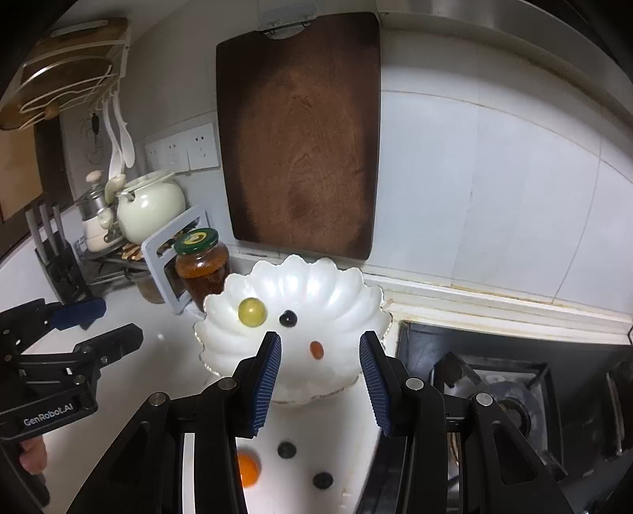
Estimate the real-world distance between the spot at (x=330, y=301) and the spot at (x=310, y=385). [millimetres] 170 mm
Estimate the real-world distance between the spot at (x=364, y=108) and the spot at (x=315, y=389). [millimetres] 373 mm
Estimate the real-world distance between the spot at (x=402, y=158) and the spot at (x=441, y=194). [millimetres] 80 mm
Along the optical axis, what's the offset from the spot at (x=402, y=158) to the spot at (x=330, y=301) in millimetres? 122 mm
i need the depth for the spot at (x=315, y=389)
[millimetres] 290 mm
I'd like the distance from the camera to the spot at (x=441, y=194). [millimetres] 323 mm
